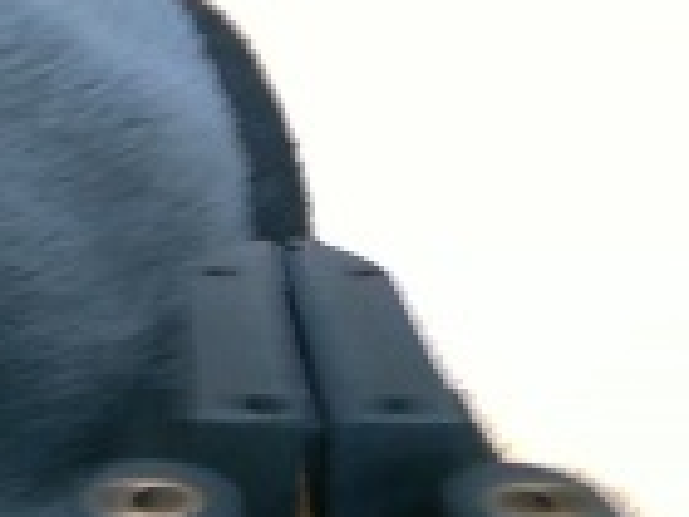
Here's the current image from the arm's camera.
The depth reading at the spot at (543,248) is 7 in.
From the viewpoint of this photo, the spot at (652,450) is 6 in away.
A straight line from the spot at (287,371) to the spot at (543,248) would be 4 in long.
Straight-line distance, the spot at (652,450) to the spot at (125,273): 4 in.
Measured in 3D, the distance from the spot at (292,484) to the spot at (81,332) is 1 in.
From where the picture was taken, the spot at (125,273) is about 4 in away.
